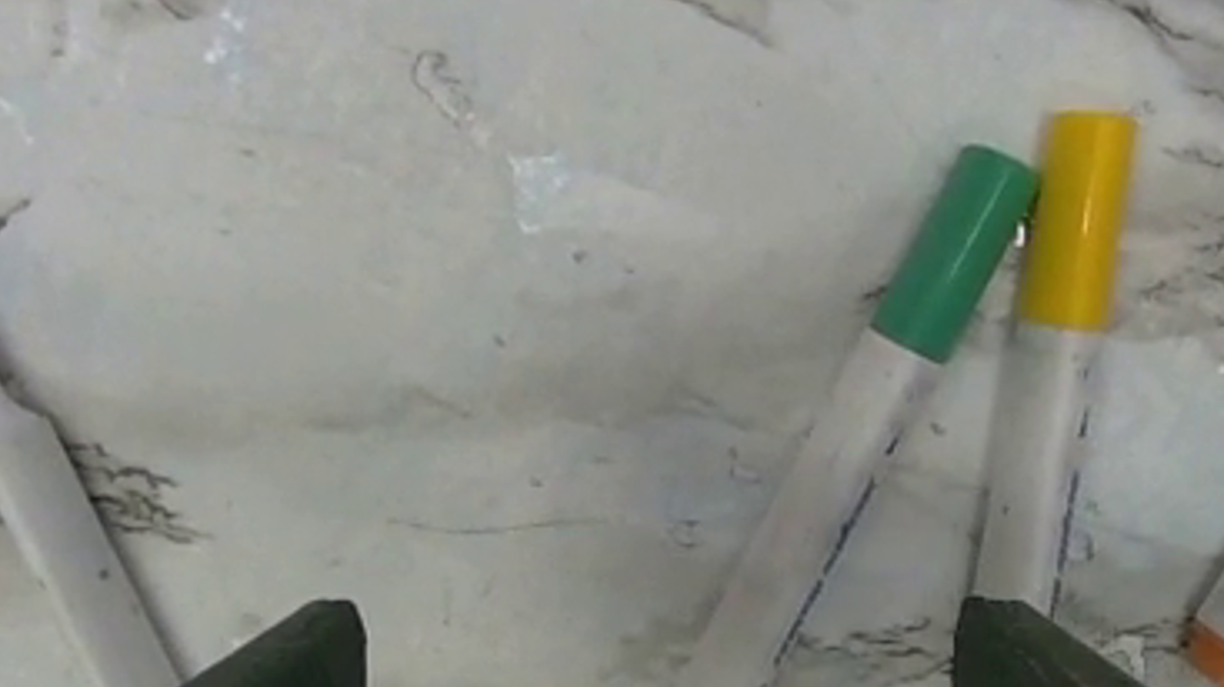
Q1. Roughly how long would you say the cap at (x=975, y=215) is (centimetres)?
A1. 3.0 centimetres

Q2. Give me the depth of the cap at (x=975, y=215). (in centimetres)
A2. 18.7 centimetres

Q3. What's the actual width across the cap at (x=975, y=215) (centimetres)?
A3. 1.2 centimetres

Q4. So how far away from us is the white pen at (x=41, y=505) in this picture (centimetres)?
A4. 20.5 centimetres

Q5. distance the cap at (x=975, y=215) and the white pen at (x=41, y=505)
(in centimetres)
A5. 15.0 centimetres

